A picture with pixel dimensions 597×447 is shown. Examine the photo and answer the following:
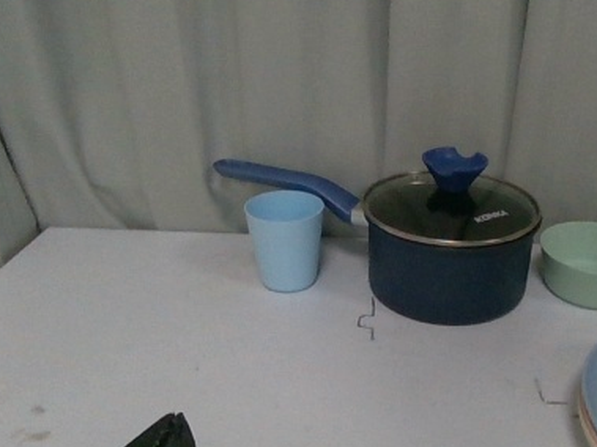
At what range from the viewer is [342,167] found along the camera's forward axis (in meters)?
0.67

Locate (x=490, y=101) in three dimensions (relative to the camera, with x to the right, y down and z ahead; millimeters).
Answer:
(190, -120, 616)

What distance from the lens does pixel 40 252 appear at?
2.392 ft

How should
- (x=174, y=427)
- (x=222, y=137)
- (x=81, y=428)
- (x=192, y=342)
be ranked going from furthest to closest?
(x=222, y=137), (x=192, y=342), (x=81, y=428), (x=174, y=427)

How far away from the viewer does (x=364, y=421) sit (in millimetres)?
453

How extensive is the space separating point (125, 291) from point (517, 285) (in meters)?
0.38

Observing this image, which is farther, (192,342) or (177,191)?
(177,191)

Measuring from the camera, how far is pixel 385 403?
1.541ft

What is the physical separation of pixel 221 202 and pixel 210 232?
0.05m

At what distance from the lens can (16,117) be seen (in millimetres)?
697

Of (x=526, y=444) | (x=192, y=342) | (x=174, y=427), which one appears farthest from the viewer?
(x=192, y=342)

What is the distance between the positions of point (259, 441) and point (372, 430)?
82 mm

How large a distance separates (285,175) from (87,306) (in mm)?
232

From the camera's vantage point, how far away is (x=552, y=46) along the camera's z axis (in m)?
0.57

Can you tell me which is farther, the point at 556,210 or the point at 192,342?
the point at 556,210

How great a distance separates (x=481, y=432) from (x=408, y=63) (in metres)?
0.35

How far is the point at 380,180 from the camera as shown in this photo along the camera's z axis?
2.202ft

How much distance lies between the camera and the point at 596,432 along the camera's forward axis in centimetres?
39.0

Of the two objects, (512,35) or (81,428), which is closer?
(81,428)

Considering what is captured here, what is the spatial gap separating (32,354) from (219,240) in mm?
245

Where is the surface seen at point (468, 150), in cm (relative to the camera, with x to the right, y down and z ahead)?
(17.6, -7.6, 64.3)

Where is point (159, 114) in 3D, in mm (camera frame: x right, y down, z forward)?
(-137, -108, 669)

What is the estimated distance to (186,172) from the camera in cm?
70.5
